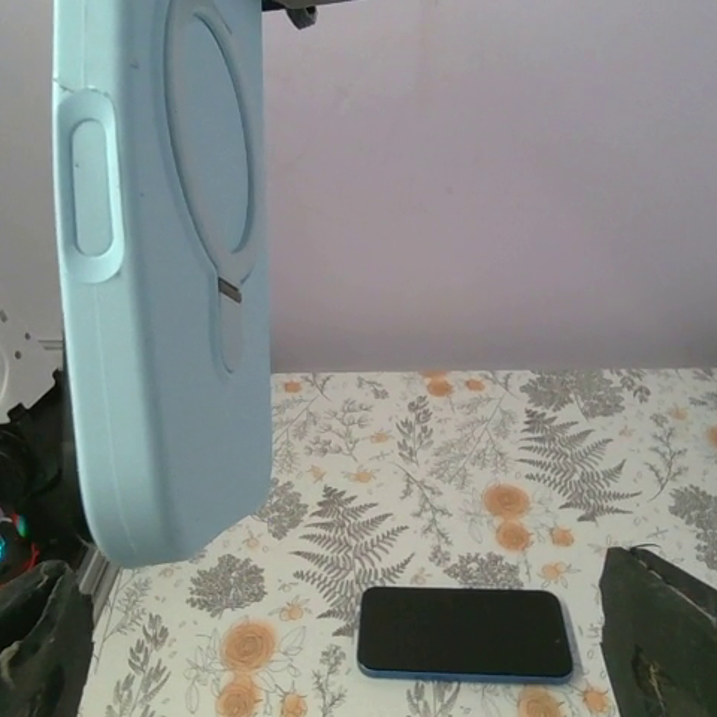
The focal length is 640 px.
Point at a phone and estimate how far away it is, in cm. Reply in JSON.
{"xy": [441, 634], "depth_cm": 45.6}
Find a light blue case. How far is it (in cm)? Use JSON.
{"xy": [159, 59], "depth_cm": 9.2}
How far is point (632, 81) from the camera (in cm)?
61.0
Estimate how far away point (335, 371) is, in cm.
82.0
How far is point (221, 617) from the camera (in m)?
0.489
